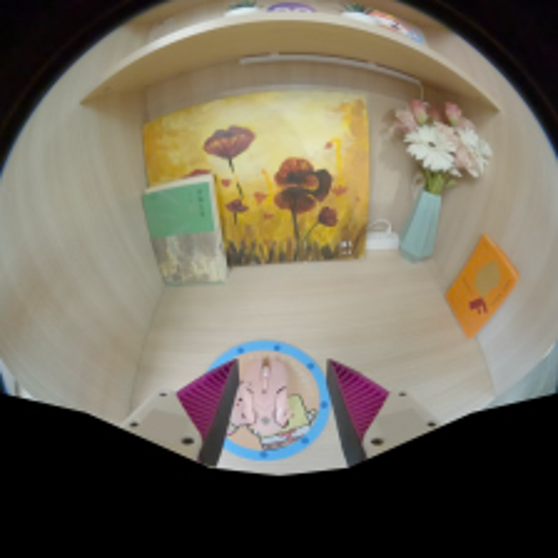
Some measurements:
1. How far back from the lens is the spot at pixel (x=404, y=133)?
approx. 35.3 centimetres
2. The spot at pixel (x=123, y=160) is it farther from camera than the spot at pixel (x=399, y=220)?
no
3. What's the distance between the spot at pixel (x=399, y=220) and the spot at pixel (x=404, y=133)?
approx. 27.0 centimetres
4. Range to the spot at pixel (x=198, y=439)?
approx. 6.3 centimetres
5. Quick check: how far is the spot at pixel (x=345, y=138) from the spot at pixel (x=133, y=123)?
approx. 46.0 centimetres
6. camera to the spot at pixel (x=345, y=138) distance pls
approx. 36.0 centimetres
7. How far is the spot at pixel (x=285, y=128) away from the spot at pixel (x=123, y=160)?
approx. 33.4 centimetres
